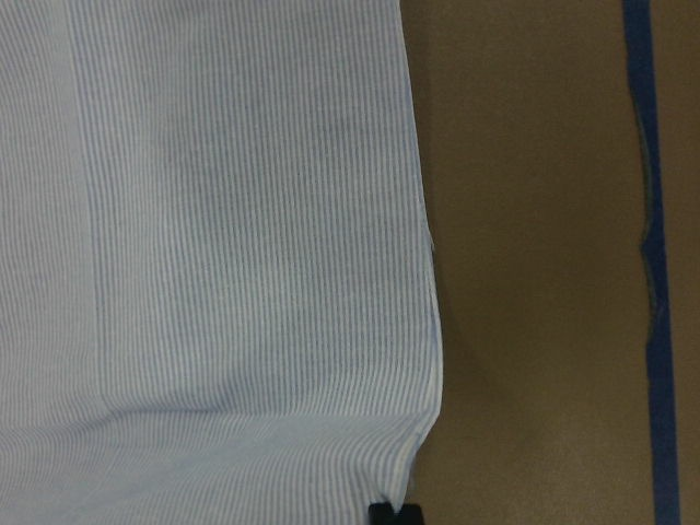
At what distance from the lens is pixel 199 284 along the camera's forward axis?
0.742 feet

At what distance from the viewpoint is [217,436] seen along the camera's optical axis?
0.736ft

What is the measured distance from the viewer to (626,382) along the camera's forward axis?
0.21 metres

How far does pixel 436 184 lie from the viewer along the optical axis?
0.21 meters

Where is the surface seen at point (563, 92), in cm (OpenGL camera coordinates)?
(8.4, 6.7, -20.0)

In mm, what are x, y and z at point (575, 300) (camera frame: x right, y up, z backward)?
(92, -16, -208)

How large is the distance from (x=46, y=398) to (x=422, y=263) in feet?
0.63

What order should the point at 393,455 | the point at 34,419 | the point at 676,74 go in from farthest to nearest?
the point at 34,419
the point at 676,74
the point at 393,455

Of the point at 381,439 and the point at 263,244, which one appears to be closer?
the point at 381,439

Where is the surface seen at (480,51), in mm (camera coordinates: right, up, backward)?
(52, 84, -204)

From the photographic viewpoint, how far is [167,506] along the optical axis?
7.45 inches

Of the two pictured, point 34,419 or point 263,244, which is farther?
point 34,419

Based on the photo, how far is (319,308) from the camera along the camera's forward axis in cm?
22.2

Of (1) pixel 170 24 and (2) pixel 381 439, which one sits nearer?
(2) pixel 381 439

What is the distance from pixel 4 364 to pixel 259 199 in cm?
15.4

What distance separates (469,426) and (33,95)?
24.8 cm

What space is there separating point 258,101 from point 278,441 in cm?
14.4

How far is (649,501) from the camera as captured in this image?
21.1cm

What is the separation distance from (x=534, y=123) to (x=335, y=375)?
13.5 centimetres

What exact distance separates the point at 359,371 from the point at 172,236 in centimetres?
10.3

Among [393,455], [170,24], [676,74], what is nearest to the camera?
[393,455]

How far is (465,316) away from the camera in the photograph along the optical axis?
0.709 ft

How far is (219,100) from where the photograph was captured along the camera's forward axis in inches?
8.63
